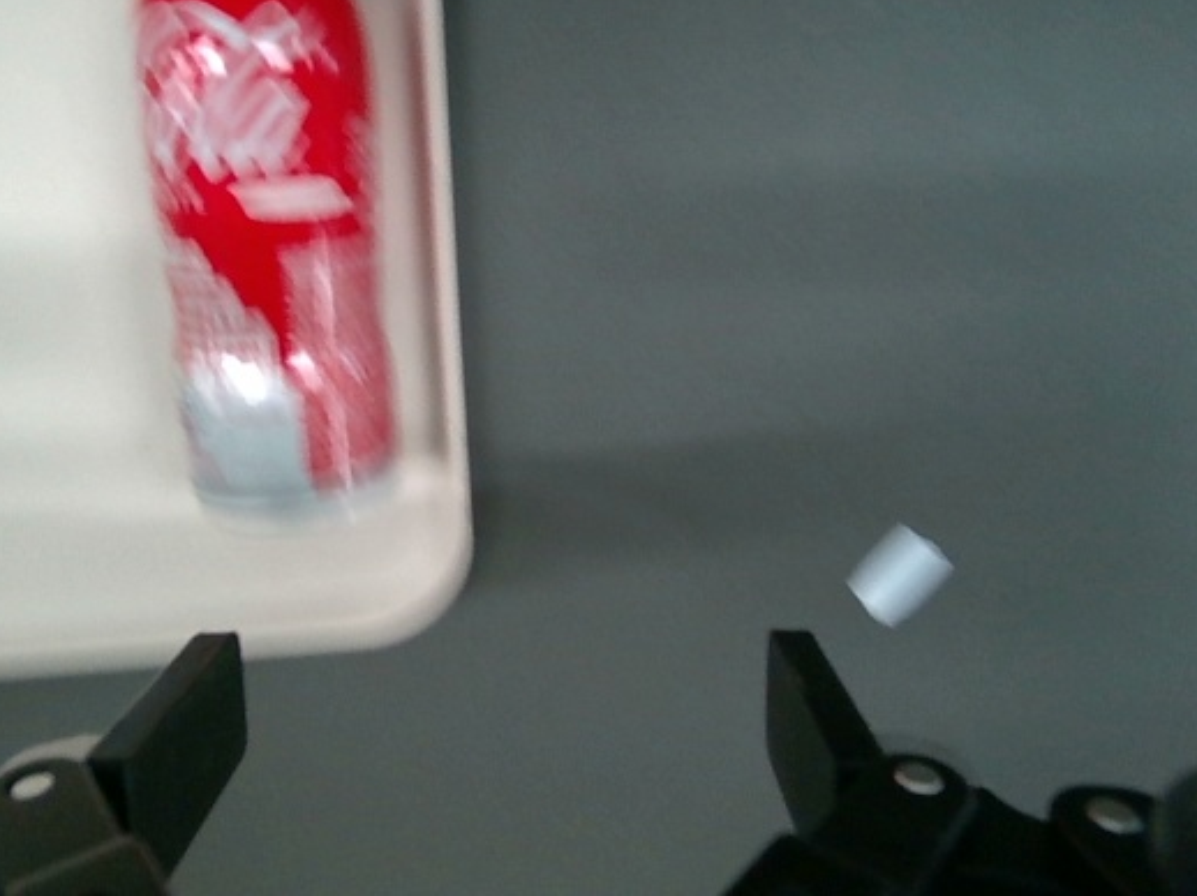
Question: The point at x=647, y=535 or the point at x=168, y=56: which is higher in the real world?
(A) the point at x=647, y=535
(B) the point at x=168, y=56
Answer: (B) the point at x=168, y=56

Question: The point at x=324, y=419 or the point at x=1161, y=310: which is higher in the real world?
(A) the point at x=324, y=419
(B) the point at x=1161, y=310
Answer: (A) the point at x=324, y=419

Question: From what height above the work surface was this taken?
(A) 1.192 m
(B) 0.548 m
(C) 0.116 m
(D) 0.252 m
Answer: (D) 0.252 m

